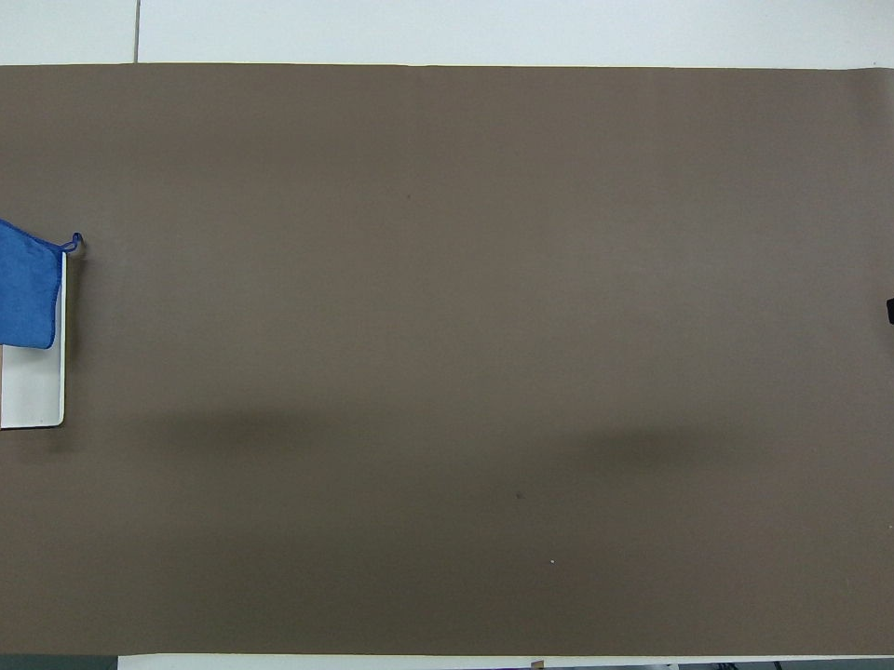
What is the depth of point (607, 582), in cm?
82.0
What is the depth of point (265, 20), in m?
0.91
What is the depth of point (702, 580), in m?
0.82
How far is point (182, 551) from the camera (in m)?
0.83
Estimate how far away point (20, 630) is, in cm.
80.9
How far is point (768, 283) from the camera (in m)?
0.86
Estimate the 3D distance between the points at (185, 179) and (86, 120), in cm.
16.2
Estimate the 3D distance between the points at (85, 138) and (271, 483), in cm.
54.2
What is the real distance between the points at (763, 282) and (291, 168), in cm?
66.1
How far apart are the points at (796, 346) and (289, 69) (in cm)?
78.7
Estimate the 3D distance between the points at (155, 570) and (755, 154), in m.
0.98
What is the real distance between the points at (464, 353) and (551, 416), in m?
0.14
